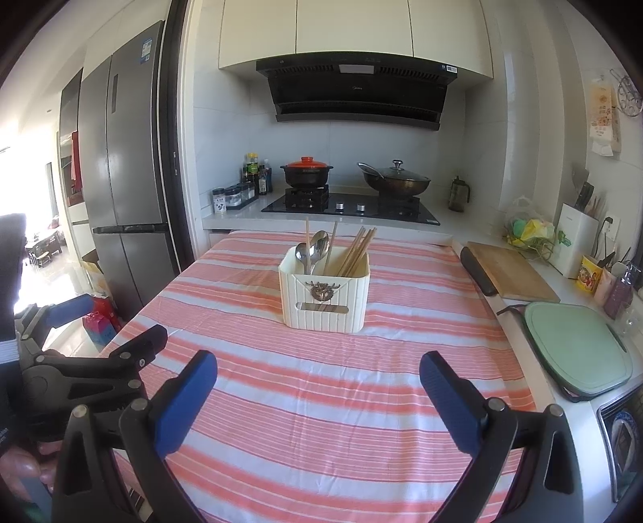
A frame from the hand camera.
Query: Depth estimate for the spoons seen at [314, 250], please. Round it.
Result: The spoons seen at [314, 250] appears at a camera distance of 51 centimeters.
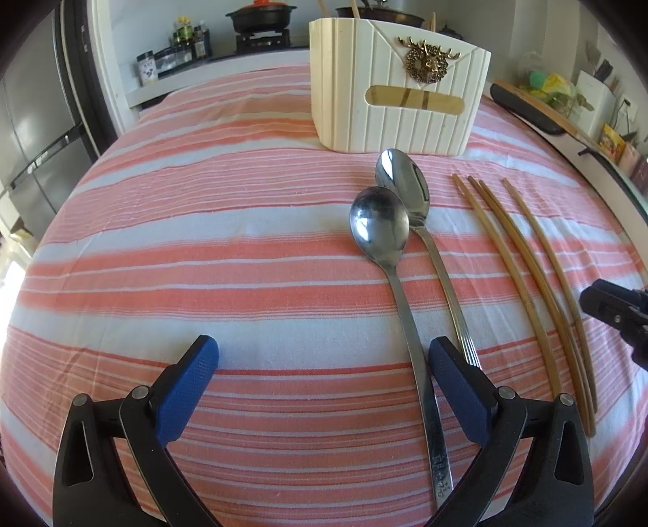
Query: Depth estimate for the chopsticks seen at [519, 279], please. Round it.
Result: The chopsticks seen at [519, 279] appears at a camera distance of 13 centimeters.
